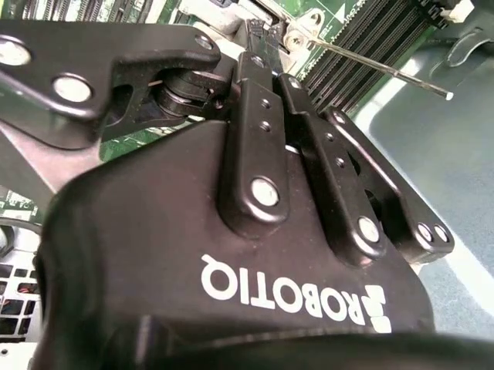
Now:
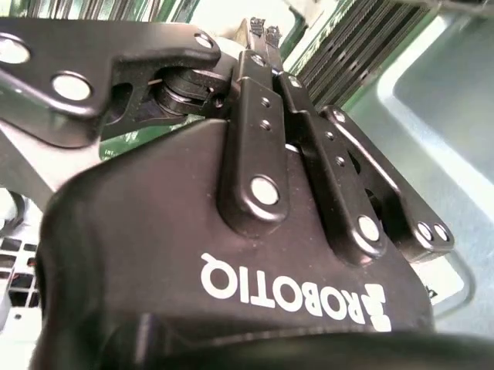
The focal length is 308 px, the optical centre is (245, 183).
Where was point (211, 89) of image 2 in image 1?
moved
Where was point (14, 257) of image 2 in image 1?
[5, 283]
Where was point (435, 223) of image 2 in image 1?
on the gripper
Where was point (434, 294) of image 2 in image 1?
hidden
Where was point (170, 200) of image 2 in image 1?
moved
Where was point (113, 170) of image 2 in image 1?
on the gripper
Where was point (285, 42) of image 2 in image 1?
hidden
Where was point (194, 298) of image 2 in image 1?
on the gripper
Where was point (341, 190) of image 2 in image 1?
on the gripper
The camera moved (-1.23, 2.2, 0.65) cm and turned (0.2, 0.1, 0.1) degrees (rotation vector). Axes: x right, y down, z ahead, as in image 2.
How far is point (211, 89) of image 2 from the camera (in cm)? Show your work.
In image 1: it moved, so can't triangulate
Depth ≈ 12.1 cm
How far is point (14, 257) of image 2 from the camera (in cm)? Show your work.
In image 1: (5, 283)
Lens distortion: small
Without the rotation = (5, 283) rotated by (-0.2, -0.1, -0.1) degrees = (4, 285)
Shift in y = 285 − 257 = 28 px
Pixels from centre = 285 − 183 = 102 px
Depth = (focal length × move down − pixels from centre × move ahead) / shift = (308 × 2.2 − 102 × 0.65) / 28 = (677.6 − 66.3) / 28 = 611.3 / 28 = 21.8 cm
